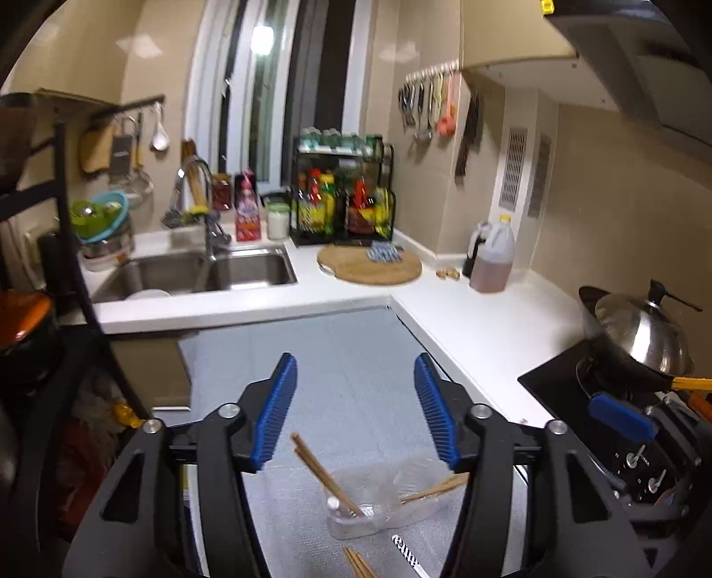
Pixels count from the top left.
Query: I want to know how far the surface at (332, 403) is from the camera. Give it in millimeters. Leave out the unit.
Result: 454
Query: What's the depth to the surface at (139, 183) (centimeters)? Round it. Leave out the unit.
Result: 78
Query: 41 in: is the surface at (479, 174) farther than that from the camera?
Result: no
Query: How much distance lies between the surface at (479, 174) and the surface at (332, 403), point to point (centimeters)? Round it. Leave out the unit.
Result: 81
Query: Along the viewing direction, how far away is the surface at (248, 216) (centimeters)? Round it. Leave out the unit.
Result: 97
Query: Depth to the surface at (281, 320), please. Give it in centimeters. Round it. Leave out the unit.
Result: 65
